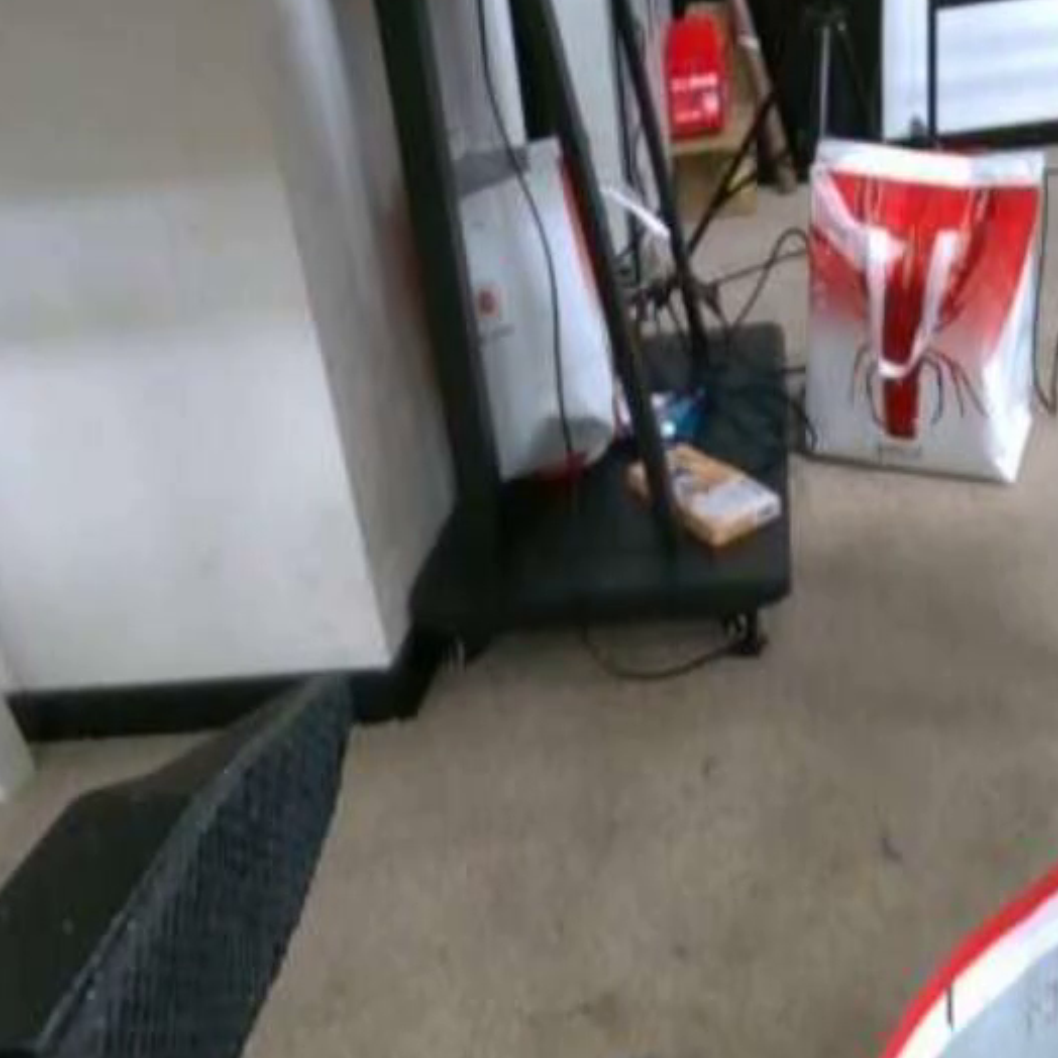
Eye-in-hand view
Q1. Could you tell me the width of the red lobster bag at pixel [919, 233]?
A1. Probably around 27.1 cm.

